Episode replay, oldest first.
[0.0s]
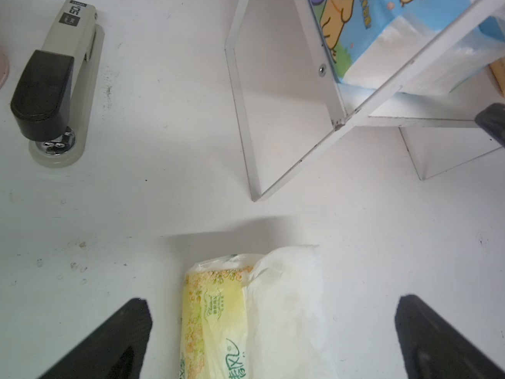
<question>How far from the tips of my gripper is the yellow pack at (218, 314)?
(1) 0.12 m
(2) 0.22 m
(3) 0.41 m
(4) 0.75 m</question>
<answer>1</answer>
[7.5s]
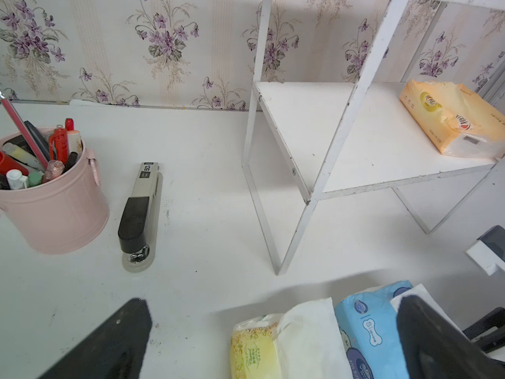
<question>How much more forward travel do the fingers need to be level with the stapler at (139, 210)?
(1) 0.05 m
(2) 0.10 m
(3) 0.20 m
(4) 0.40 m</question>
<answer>3</answer>
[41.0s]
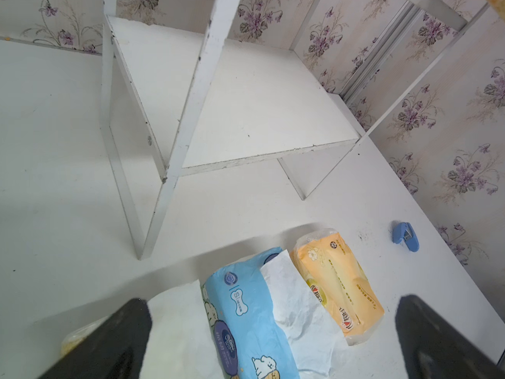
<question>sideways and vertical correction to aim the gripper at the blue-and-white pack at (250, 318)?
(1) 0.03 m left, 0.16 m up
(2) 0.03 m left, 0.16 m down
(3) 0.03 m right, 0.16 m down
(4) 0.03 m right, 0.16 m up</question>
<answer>2</answer>
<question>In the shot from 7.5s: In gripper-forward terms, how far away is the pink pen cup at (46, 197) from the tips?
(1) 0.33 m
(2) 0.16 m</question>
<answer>2</answer>
